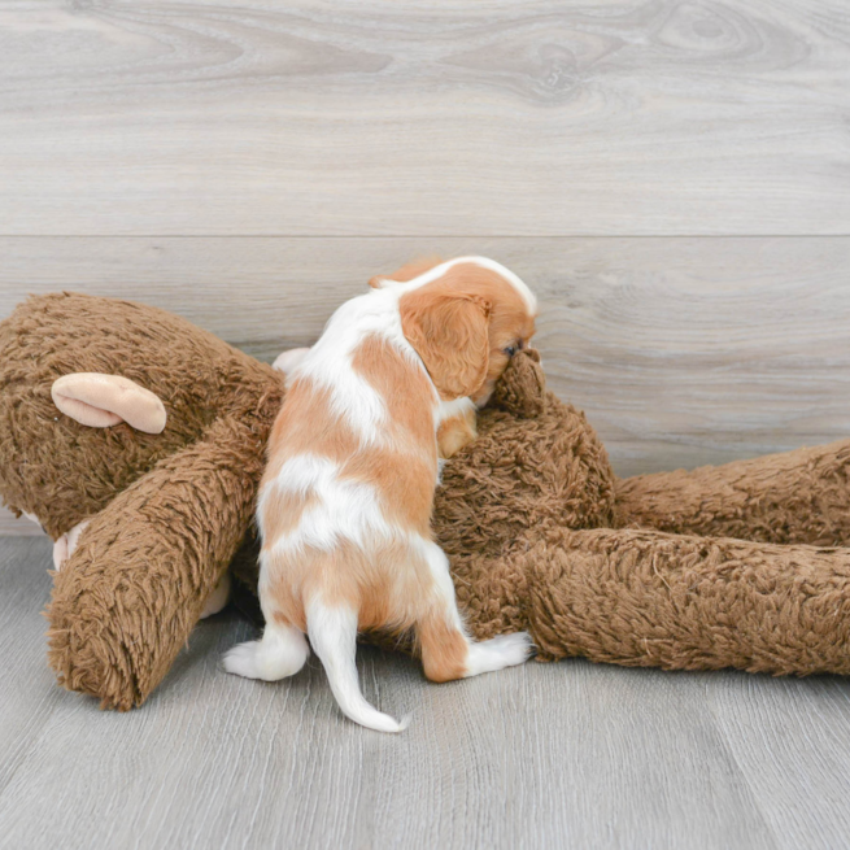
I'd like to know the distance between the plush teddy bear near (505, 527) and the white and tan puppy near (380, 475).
10.9 centimeters
